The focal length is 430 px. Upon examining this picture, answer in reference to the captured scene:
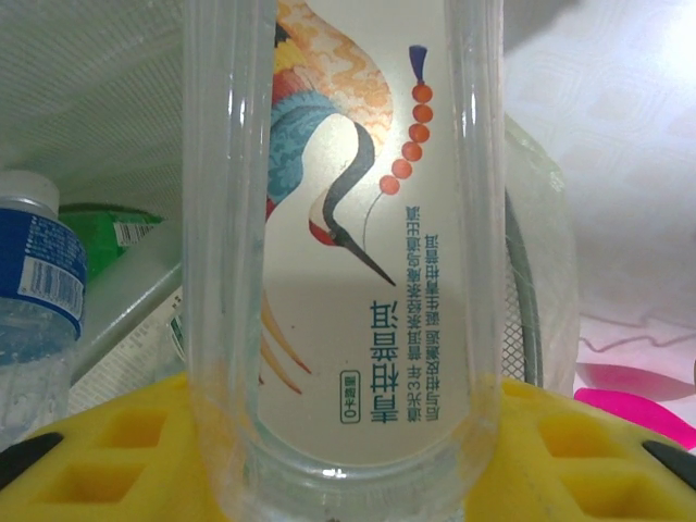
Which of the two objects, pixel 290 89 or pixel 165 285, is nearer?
pixel 290 89

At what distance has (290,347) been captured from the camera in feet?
0.227

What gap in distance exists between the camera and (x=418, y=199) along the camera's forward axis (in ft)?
0.235

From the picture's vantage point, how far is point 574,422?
0.066m

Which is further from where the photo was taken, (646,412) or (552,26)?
(646,412)

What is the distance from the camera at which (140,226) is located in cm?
27.4

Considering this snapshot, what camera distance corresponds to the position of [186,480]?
57 millimetres

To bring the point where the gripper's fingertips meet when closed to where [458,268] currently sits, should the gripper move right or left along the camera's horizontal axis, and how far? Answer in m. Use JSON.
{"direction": "right", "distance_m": 0.018}

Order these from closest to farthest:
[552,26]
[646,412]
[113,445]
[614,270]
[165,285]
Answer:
1. [113,445]
2. [165,285]
3. [552,26]
4. [614,270]
5. [646,412]

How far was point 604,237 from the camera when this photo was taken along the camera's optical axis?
359 mm

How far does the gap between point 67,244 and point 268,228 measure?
6.27 inches

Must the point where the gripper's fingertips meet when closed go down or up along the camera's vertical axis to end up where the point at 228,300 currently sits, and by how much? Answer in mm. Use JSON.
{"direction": "up", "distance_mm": 23}

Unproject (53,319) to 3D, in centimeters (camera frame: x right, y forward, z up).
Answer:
(-11.5, 16.5, -2.4)

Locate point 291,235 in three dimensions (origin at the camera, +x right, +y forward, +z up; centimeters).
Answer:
(-0.9, 7.0, 0.4)

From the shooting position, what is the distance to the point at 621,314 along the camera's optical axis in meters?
0.420

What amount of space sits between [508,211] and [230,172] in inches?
6.36

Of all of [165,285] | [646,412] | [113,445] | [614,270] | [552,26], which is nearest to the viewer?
[113,445]

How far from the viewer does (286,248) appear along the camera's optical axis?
70mm

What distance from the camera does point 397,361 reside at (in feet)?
0.230

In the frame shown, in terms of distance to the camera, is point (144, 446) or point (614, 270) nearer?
point (144, 446)

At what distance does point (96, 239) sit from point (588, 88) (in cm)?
32.8

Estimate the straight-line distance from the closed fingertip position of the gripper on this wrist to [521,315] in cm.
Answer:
13.1

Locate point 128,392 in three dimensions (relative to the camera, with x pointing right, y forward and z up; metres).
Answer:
(-0.107, 0.207, -0.065)

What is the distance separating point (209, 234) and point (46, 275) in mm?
137

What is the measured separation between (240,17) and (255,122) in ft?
0.059

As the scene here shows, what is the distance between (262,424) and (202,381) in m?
0.012

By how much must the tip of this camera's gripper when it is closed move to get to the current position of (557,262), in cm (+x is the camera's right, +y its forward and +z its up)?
(9.7, 10.3, 2.8)
